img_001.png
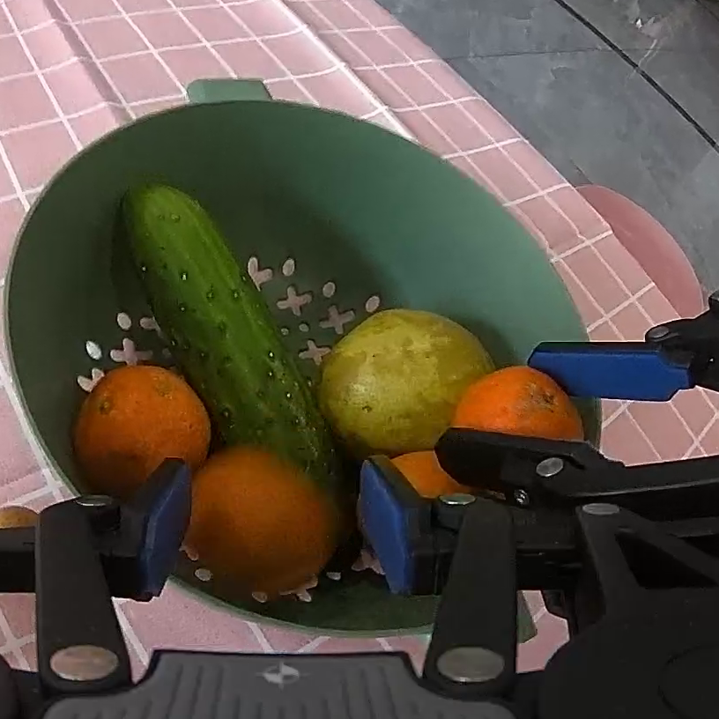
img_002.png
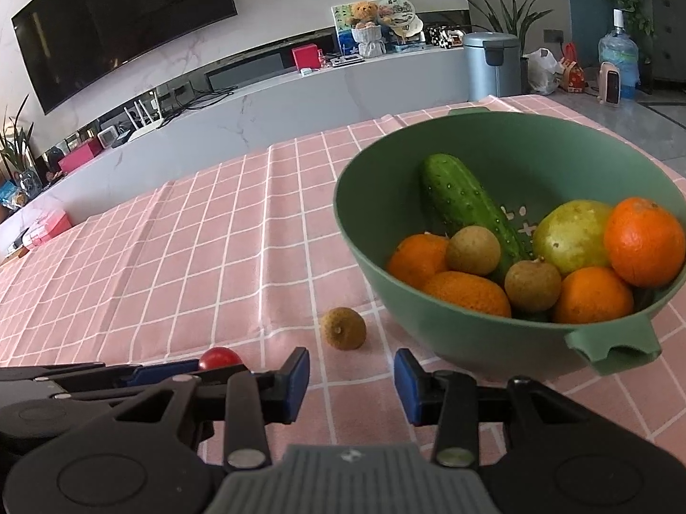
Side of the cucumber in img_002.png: right.
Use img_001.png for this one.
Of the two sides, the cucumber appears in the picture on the left.
